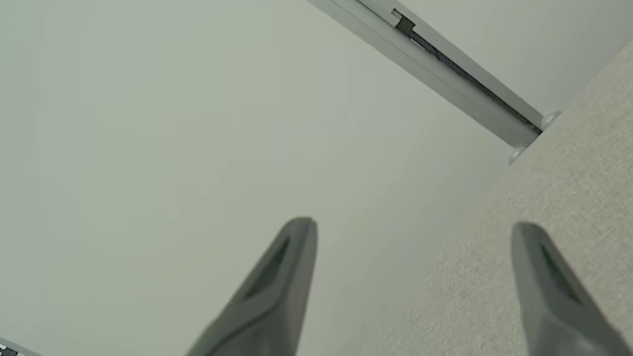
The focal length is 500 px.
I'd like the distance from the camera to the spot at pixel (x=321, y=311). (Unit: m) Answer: Roughly 0.936 meters.
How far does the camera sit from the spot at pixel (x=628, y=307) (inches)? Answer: I'd say 7.9 inches.
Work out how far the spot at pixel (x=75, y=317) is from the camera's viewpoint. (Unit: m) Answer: Looks like 1.083 meters.
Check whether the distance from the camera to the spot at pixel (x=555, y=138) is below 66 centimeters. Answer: Yes.
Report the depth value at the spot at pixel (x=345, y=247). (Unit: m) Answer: Its depth is about 0.851 meters.
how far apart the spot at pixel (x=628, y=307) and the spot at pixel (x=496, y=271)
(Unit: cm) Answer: About 12.4 centimeters.
